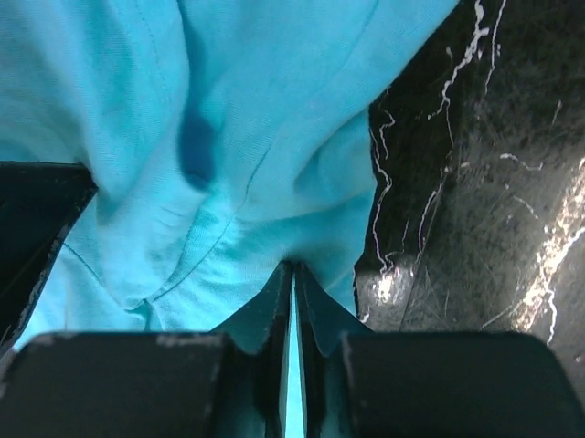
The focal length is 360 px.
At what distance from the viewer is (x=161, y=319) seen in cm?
16.5

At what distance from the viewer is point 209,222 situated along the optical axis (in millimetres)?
141

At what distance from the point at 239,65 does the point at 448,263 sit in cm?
10.3

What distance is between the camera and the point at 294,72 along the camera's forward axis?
11.2cm

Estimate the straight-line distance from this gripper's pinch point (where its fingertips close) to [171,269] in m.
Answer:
0.052

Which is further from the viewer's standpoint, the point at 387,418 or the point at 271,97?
the point at 271,97

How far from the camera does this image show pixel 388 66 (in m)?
0.108

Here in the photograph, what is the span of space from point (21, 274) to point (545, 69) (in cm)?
17.7

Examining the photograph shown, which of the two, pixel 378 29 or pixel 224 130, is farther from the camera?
pixel 224 130

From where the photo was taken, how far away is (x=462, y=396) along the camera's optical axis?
30 mm

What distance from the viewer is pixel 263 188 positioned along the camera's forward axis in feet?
0.416

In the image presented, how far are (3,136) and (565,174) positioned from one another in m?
0.208

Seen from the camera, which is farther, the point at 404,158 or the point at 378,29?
the point at 404,158

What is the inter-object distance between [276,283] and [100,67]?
0.307 ft

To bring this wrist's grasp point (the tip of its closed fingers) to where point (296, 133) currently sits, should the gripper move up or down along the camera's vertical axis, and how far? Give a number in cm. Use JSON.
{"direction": "up", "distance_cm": 4.9}

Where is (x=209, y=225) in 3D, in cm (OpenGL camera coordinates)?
(-3.4, -0.1, -14.2)

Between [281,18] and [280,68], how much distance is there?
0.046 ft

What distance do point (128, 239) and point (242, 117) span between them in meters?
0.071

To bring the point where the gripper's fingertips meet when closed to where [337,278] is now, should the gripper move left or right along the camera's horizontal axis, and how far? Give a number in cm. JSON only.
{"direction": "right", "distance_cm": 1.8}

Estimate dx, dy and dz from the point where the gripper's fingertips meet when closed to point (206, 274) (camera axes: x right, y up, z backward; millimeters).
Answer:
(-36, -2, -1)

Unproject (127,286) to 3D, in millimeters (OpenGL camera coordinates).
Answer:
(-75, -29, -159)

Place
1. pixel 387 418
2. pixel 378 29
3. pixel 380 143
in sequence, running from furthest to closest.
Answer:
pixel 380 143 > pixel 378 29 > pixel 387 418

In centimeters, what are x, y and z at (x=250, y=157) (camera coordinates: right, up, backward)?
(-1.6, 2.3, -12.5)

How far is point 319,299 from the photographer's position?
100 millimetres

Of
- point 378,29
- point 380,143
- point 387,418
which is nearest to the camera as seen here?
point 387,418

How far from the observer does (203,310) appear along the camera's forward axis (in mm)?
157

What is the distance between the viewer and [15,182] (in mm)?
120
